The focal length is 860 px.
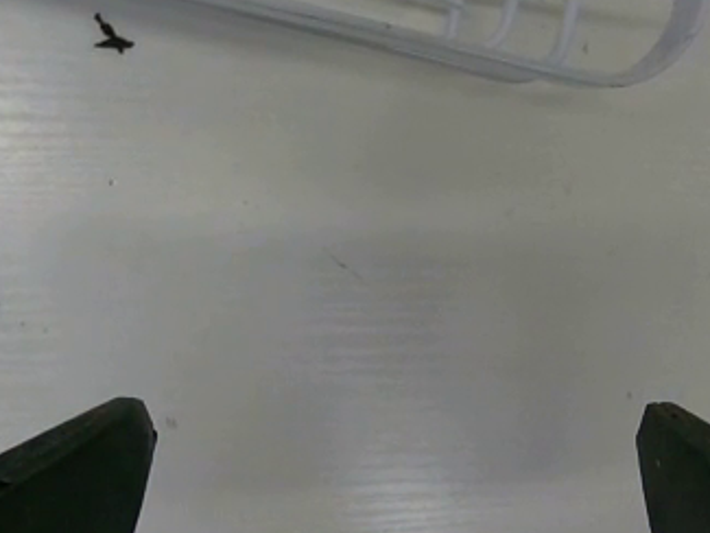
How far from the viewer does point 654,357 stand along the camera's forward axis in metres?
0.300

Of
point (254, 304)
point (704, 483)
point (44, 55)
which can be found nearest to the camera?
point (704, 483)

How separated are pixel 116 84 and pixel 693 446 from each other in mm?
191

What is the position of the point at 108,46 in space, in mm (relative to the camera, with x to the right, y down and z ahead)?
(-68, -60, 246)

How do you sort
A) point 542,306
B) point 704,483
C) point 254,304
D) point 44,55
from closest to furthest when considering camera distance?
point 704,483, point 44,55, point 254,304, point 542,306

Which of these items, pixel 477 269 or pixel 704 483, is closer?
pixel 704 483

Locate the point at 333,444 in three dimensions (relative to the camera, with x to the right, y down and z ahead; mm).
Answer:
(-7, 58, 278)

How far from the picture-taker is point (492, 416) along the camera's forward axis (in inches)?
11.38

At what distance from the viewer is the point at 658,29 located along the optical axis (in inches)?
11.12

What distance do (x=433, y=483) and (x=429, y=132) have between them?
11.7cm

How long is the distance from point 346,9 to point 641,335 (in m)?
0.149

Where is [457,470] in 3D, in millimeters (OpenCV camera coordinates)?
(35, 70, 289)

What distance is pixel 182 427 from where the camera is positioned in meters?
0.267

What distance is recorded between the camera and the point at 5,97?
24.3 cm

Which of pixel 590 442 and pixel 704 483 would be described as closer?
pixel 704 483

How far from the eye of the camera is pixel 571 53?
0.908 feet

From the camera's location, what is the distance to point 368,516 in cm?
28.5

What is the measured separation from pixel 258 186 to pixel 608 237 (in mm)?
119

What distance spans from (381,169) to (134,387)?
0.100m

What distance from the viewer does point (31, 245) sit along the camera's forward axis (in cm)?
25.0

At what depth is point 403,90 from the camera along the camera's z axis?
0.266 m

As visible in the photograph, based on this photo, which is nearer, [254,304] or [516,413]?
[254,304]

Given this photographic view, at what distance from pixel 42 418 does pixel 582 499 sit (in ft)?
0.603
